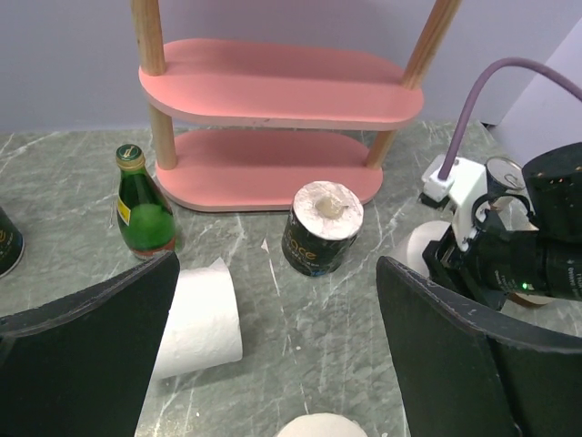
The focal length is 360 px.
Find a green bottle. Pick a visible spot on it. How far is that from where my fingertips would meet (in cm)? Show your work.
Where the fingertips would meet: at (275, 263), depth: about 14.9 cm
Green bottle: at (144, 211), depth: about 42.4 cm
Forward = object depth - fingertip depth = 42.4 - 14.9 = 27.5 cm
Right of the fingertips: about -16.8 cm
Down from the fingertips: about -2.9 cm
Distance = sqrt(forward^2 + right^2 + down^2) = sqrt(27.5^2 + (-16.8)^2 + (-2.9)^2) = 32.4 cm
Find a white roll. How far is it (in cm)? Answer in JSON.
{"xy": [201, 339], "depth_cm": 36.0}
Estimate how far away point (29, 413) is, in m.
0.069
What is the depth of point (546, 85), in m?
0.755
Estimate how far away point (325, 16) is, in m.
0.592
